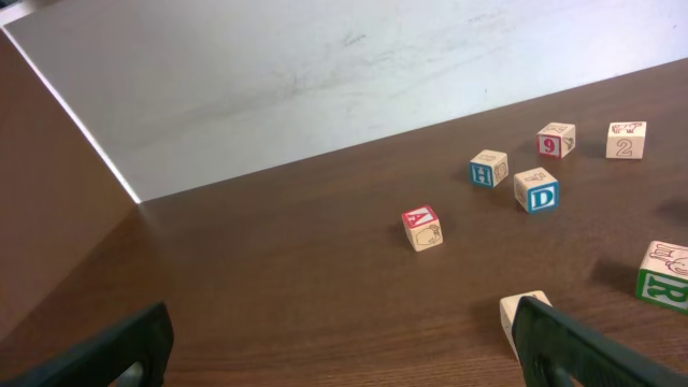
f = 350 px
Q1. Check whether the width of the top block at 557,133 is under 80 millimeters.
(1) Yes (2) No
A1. (1)

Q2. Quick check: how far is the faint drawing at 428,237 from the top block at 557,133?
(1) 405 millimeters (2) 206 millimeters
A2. (2)

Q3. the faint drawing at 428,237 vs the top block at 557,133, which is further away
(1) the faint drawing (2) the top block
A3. (2)

